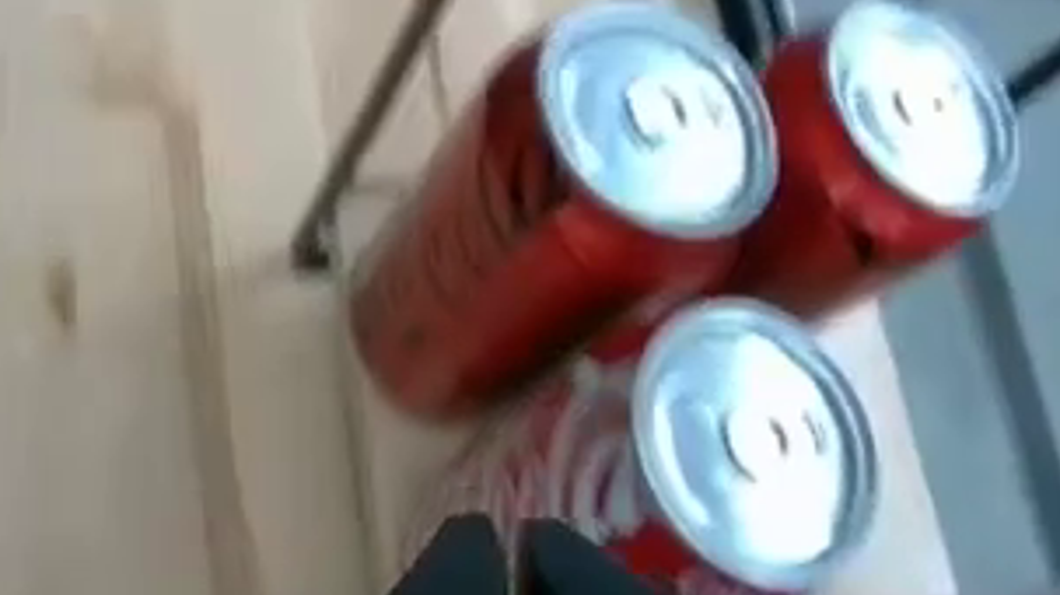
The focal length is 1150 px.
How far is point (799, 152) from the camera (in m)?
0.26
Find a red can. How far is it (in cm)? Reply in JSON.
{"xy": [886, 92], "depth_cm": 25.9}
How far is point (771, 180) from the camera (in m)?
0.24
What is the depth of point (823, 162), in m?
0.26
